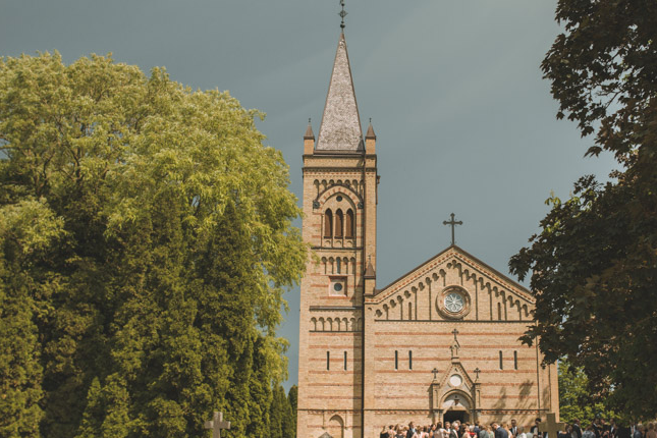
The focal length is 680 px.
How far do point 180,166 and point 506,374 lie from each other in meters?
25.5

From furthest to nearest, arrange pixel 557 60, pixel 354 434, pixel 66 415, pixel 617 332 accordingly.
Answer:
pixel 354 434, pixel 66 415, pixel 557 60, pixel 617 332

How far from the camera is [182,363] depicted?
2068 cm

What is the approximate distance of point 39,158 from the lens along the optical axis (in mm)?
24593

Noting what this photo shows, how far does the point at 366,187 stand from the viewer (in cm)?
4436

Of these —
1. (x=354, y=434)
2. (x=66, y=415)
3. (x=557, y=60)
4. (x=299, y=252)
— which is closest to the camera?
(x=557, y=60)

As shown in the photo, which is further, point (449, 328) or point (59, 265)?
point (449, 328)

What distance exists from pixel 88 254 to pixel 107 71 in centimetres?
682

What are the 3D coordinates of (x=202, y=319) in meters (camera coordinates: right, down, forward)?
(-4.03, 3.22, 22.16)

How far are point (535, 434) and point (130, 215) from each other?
1472 cm

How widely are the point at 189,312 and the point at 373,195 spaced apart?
80.3 ft

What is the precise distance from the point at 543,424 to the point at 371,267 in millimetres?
28378

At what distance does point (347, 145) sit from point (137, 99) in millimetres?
21701

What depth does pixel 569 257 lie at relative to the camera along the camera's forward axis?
10.6m

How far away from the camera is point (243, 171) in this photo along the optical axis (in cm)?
2616

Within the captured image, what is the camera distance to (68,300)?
76.5 ft

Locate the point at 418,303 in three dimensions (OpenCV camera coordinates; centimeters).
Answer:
(549, 514, 4159)

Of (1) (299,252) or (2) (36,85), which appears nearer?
(2) (36,85)

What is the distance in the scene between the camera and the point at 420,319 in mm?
41265

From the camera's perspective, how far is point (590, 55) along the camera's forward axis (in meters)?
9.45

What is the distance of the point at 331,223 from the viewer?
44463mm

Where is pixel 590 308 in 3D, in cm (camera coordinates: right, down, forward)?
(305, 104, 781)

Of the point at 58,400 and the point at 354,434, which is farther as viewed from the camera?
the point at 354,434
